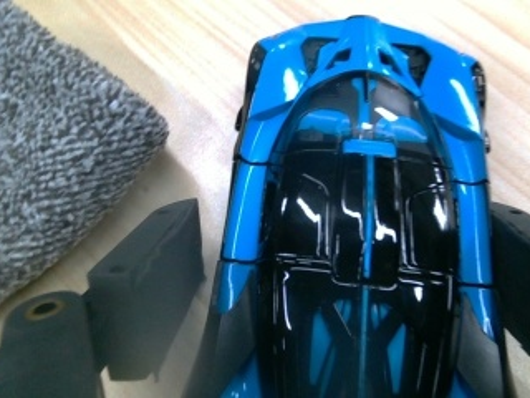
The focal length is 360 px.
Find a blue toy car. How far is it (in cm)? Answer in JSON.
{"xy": [353, 314], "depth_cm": 6.3}
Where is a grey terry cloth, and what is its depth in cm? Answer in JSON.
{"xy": [58, 135], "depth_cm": 9.7}
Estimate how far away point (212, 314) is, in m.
0.069
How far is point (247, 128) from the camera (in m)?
0.096
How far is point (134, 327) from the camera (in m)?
0.061
